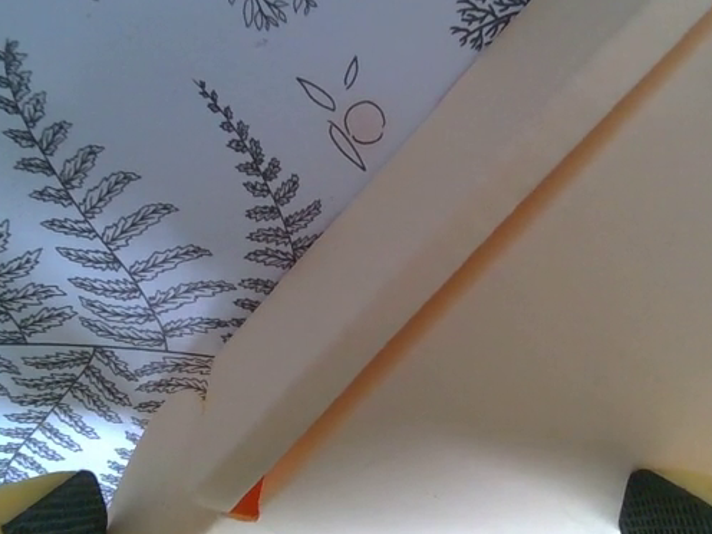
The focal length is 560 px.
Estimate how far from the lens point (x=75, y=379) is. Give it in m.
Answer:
About 0.107 m.
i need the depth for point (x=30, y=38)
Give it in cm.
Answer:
About 8.5 cm.
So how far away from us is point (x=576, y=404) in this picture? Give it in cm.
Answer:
About 9.5 cm.
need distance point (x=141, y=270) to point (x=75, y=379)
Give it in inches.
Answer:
About 1.0 in.
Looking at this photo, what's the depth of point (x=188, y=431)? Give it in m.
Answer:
About 0.097 m.
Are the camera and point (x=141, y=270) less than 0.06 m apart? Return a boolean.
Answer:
False
